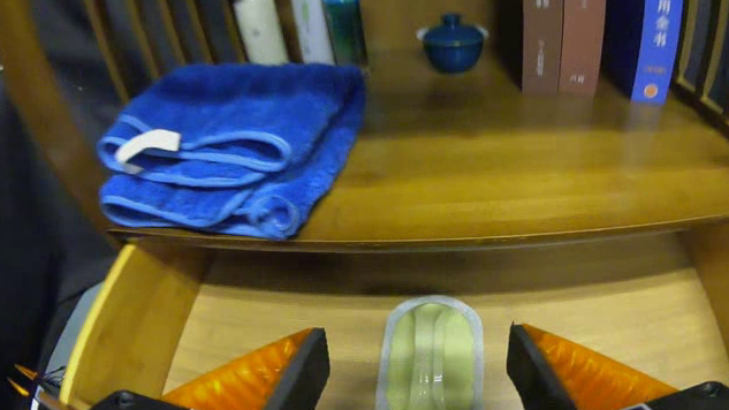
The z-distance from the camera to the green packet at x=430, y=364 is 24.1 centimetres.
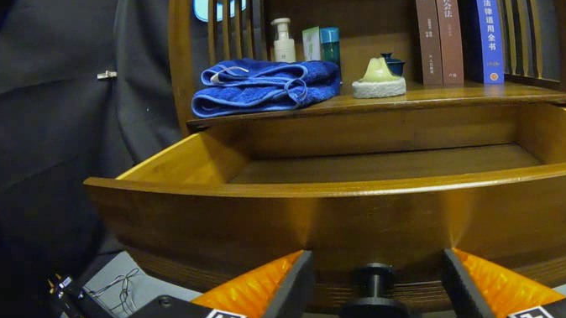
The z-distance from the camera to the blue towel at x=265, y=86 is 32.8 centimetres.
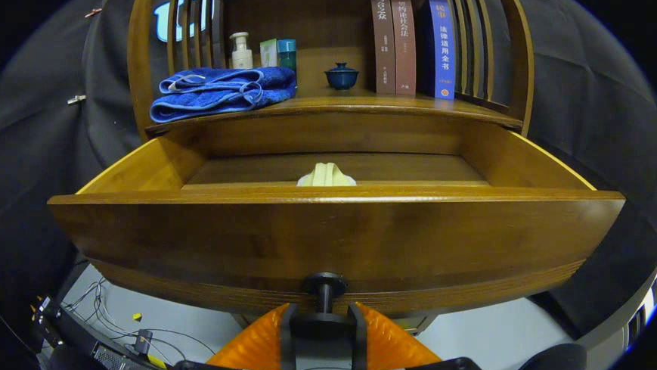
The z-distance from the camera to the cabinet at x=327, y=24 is 48.5 centimetres.
